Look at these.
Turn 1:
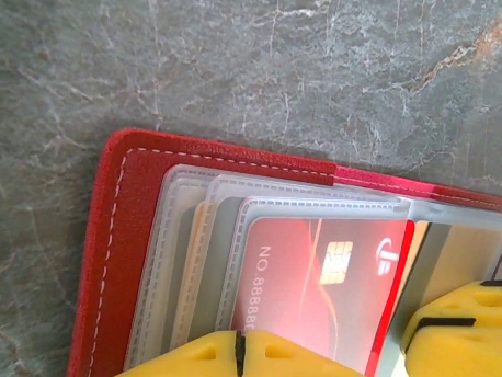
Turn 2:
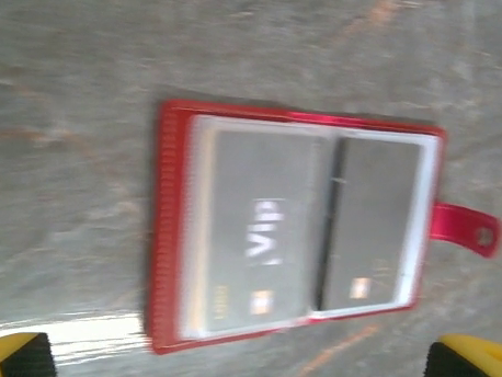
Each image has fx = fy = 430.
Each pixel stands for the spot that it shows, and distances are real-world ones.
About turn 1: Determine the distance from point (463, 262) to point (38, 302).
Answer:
~13.1 centimeters
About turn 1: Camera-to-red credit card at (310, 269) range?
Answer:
~10.2 centimeters
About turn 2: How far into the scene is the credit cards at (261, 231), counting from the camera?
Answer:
~18.7 centimeters
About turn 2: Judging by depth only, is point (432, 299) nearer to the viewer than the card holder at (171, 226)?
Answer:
no
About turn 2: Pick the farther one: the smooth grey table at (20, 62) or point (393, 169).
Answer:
point (393, 169)
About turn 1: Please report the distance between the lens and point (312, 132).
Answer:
~10.3 centimeters
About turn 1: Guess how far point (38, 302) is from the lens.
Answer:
~7.9 centimeters
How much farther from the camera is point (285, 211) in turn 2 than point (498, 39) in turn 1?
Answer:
5.9 centimeters
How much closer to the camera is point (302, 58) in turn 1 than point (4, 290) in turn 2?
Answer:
5.6 centimeters
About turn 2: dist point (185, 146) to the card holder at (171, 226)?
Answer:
~3.2 centimeters
